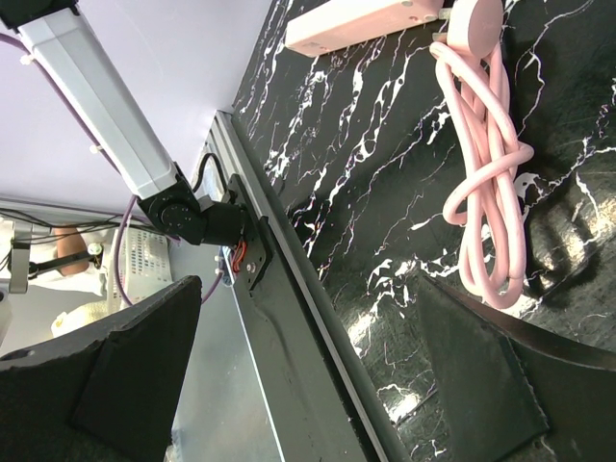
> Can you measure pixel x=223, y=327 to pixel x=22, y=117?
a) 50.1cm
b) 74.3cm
a) 50.1cm
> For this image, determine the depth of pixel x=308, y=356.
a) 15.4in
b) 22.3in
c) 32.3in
a) 15.4in
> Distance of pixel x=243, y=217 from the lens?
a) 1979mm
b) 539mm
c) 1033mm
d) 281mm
b) 539mm
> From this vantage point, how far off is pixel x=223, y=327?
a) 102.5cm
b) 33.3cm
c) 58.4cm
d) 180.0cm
c) 58.4cm
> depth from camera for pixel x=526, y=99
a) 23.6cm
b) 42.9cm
a) 23.6cm
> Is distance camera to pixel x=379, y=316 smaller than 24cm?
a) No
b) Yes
a) No
